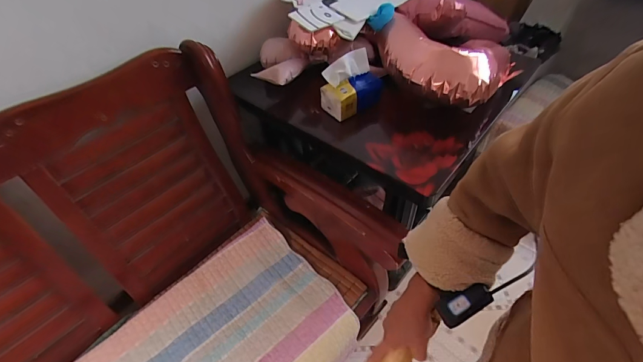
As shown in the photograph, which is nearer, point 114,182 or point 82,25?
point 82,25

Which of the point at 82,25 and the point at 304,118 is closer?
the point at 82,25

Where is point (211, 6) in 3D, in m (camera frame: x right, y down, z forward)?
(-0.291, -0.459, 0.896)

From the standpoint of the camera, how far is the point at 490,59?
0.886 metres

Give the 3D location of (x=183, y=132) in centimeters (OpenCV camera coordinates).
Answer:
(-40.8, -14.5, 100.8)

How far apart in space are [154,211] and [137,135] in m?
0.220

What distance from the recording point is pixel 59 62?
737 millimetres

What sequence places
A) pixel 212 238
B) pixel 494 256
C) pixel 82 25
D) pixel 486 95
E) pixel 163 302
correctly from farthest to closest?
pixel 212 238, pixel 163 302, pixel 486 95, pixel 82 25, pixel 494 256

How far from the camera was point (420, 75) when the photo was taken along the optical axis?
0.889m

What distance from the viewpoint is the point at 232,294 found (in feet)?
3.343

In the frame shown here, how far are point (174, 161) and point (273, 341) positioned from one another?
1.854 ft

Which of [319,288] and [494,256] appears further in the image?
[319,288]

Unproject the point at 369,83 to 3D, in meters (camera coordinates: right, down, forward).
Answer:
(0.135, -0.278, 0.965)

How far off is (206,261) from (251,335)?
294 millimetres

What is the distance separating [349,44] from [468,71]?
16.00 inches

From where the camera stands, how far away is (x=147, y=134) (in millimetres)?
927

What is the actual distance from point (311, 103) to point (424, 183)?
0.536m

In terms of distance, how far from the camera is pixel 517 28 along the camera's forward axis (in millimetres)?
1646

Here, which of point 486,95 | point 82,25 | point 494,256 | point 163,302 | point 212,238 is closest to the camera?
point 494,256

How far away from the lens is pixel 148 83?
87.5 centimetres

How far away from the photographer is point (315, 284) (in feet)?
3.280

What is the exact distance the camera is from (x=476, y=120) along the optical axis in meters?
1.120

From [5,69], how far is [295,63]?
0.672m
